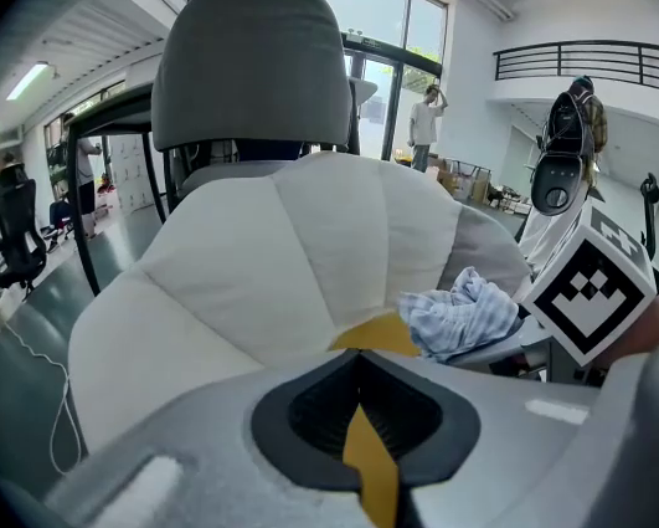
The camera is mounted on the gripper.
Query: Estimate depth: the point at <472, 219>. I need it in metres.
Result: 0.398 m
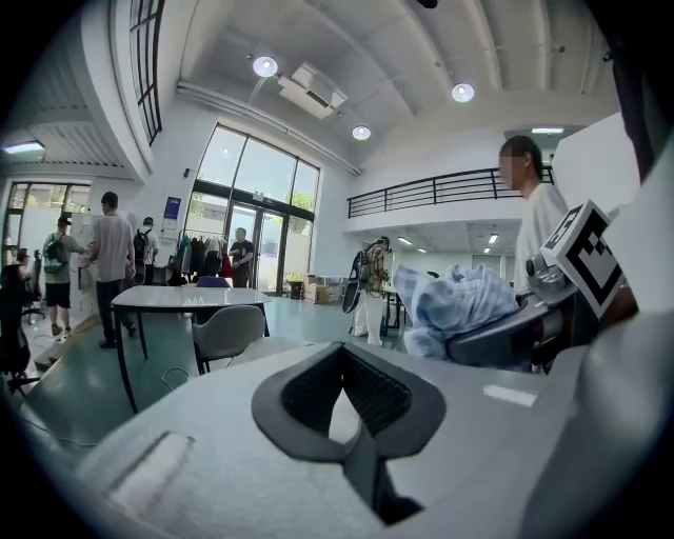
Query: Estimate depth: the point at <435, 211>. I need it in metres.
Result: 3.281 m
